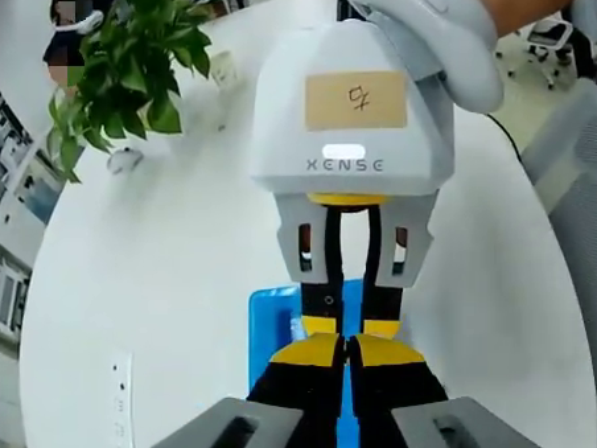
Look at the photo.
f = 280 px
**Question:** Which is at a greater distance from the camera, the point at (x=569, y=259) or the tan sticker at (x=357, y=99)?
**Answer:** The point at (x=569, y=259).

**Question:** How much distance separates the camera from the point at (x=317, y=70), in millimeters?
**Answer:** 65 millimeters.

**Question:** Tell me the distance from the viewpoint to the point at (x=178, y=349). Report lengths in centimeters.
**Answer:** 30.6 centimeters.

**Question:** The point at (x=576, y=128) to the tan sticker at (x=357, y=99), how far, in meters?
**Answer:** 0.359 meters.

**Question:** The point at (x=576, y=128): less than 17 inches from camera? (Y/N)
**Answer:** Y.

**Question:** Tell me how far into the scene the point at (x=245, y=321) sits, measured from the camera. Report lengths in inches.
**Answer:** 11.9 inches.

